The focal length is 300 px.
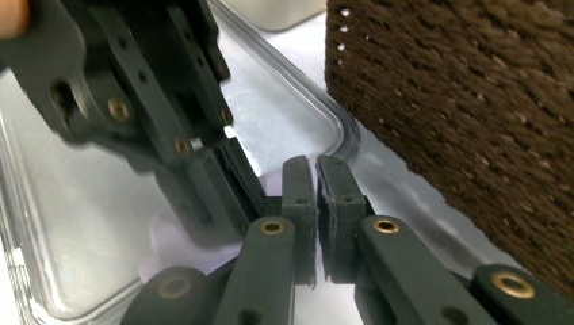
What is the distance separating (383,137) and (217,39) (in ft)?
0.358

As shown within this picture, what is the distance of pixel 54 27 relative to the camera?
0.253 feet

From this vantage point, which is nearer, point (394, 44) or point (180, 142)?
point (180, 142)

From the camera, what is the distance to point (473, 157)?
5.33 inches

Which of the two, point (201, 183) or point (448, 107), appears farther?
point (448, 107)

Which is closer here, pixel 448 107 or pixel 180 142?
pixel 180 142

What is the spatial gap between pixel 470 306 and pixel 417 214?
0.125 metres

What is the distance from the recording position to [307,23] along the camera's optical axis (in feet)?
0.831

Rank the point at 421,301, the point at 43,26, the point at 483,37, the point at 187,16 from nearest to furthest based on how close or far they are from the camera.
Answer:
the point at 421,301 < the point at 43,26 < the point at 483,37 < the point at 187,16

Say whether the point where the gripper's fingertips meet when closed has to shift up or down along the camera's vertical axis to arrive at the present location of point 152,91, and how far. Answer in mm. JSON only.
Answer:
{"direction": "up", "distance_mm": 29}

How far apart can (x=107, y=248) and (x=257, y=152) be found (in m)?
0.098

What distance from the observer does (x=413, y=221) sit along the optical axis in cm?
15.8

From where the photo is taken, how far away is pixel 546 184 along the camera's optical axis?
0.113 metres

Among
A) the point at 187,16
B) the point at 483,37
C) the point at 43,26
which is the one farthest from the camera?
the point at 187,16

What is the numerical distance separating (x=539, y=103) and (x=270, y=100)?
148mm

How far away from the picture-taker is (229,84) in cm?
21.9

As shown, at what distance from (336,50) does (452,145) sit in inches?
3.38

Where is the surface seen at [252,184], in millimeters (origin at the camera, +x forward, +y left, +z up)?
(120, 14, -9)

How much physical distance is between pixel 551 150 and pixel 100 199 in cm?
21.6

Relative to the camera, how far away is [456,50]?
0.115 m

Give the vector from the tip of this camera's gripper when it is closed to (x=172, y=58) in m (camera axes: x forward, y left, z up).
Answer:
(0.004, 0.054, 0.048)

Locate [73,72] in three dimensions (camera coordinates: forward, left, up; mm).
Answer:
(79, 58, 24)

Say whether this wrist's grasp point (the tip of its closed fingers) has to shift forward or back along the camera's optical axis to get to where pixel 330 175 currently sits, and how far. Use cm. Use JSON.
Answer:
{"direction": "back", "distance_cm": 3.3}

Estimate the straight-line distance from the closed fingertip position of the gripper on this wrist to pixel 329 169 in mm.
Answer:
29

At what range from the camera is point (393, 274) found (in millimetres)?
50

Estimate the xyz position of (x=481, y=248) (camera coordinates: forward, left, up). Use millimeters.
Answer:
(149, -99, -44)

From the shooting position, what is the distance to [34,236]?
0.530ft
